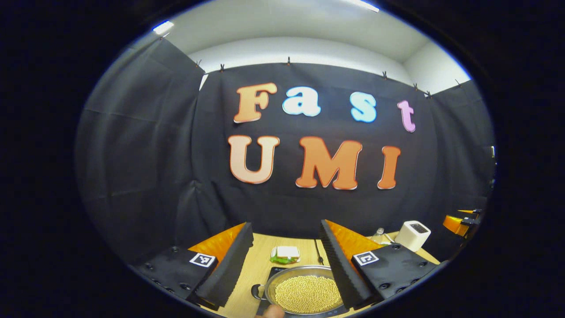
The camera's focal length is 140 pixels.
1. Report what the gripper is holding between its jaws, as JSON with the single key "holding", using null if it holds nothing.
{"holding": null}
2. What's the z-distance of the point at column 258, row 155 from the camera? Answer in a sentence.
The camera is 79.3 cm from the point at column 258, row 155.
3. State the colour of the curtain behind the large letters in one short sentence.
The curtain is black.
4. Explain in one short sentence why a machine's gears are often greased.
Grease reduces friction and wear between the gear teeth.
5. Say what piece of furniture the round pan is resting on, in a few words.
A wooden table
6. Looking at this photo, what's the depth of the dark utensil located at column 318, row 253? Tell me briefly.
Close to 65.8 cm.
